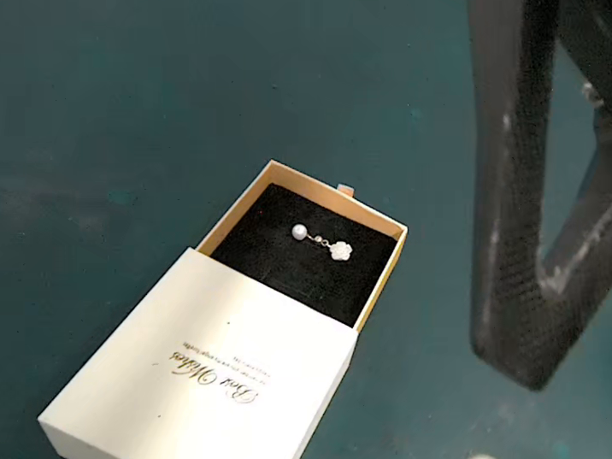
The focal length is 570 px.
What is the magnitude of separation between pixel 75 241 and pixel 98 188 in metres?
0.035

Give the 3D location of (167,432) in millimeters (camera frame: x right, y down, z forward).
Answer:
(-50, 75, 248)

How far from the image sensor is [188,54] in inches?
17.28

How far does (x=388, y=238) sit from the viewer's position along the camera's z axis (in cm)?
33.3

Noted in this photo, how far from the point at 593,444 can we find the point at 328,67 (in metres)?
0.311

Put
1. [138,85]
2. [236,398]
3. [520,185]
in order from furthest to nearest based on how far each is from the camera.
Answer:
[138,85] > [236,398] > [520,185]

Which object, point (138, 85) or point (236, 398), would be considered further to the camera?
point (138, 85)

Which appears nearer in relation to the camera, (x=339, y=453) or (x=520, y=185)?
(x=520, y=185)

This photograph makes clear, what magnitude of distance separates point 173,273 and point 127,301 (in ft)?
0.142

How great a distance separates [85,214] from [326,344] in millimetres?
154

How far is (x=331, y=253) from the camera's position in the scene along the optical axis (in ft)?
1.067

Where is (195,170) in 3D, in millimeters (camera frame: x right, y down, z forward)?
(-59, -32, 377)

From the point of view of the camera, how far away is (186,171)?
37.7cm

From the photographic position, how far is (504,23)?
0.274 feet

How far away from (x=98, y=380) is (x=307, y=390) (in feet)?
0.260

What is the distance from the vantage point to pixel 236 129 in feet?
1.316

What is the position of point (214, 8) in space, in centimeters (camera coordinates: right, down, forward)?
(-6.0, -15.3, 47.2)

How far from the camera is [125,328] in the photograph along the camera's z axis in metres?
0.274

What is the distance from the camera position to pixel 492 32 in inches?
3.35

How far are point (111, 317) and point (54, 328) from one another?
0.023 metres

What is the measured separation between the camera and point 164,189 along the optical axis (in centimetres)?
36.7

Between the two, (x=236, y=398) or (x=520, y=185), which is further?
(x=236, y=398)

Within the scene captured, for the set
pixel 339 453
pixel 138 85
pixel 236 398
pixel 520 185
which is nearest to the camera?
pixel 520 185
